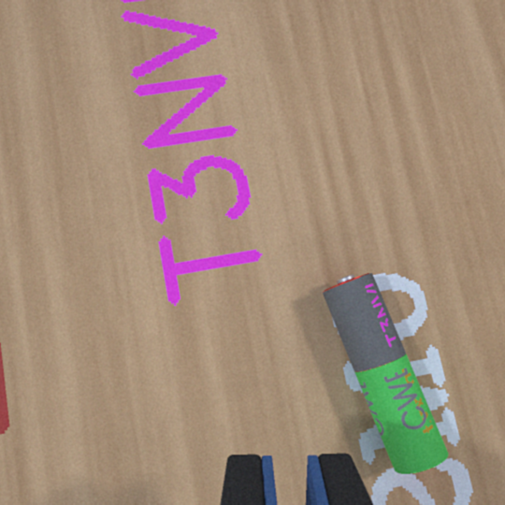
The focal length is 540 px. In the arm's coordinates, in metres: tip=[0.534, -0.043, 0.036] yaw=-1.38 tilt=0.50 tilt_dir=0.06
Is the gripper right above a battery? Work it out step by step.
Battery: pixel (385, 375)
Going straight down, the gripper lands at: (260, 450)
Offset right in the image ~ 0.030 m
Offset up in the image ~ 0.020 m
Image right, in the arm's axes = (cos(yaw), sin(yaw)) = (cos(-1.38), sin(-1.38)) = (0.190, -0.982)
Image up, in the arm's axes = (-sin(yaw), cos(yaw)) = (0.982, 0.190)
Move = offset right * image right + offset up * image up = 0.030 * (0.190, -0.982) + 0.020 * (0.982, 0.190) = (0.025, -0.026) m
Target = tip + move = (0.534, -0.043) + (0.025, -0.026) = (0.559, -0.069) m
Distance to move = sqrt(0.025**2 + (-0.026)**2) = 0.036 m
Lined up (within 0.02 m)? 0.036 >= 0.02, so no
